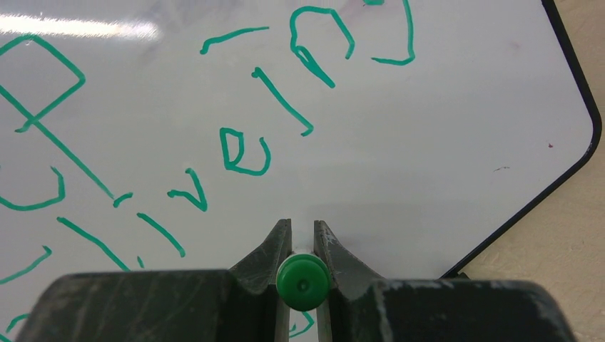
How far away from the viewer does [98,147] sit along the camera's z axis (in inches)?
5.56

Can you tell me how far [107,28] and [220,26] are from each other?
4.7cm

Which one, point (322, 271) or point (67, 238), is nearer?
point (322, 271)

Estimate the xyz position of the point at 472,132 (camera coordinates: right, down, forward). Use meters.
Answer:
(0.089, -0.023, 0.167)

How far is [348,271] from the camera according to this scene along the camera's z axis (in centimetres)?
8.9

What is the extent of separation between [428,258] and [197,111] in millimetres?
153

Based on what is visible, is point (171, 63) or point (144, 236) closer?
point (171, 63)

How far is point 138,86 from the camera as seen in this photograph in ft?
0.45

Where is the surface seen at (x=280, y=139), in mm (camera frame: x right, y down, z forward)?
(-14, -18, 153)

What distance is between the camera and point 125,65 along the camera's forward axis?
134 millimetres

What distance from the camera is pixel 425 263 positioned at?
185 mm

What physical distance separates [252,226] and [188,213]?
3.3 cm

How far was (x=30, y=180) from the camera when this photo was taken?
0.14 m

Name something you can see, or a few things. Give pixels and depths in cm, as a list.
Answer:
- whiteboard [442, 142]: 16.6 cm
- green marker [302, 283]: 8.0 cm

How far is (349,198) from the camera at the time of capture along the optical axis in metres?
0.17

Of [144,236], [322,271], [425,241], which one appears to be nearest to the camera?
[322,271]

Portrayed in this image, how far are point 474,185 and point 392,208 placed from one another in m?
0.05

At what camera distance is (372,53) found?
0.15 metres
